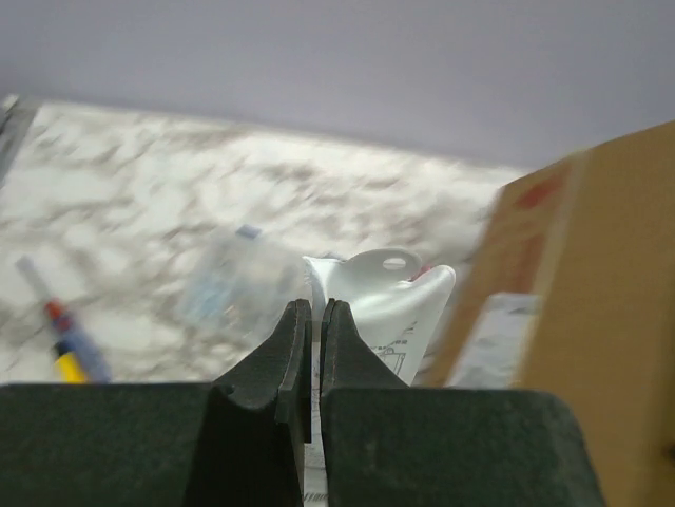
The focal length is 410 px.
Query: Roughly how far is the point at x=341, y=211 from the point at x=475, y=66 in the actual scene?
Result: 290 mm
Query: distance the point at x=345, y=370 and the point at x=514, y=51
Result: 638 mm
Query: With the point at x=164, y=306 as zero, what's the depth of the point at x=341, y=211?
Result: 128 mm
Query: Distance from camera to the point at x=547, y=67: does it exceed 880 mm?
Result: no
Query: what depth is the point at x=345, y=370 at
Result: 83 mm
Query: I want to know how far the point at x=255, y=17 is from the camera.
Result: 532 mm
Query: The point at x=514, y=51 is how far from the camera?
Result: 581 mm
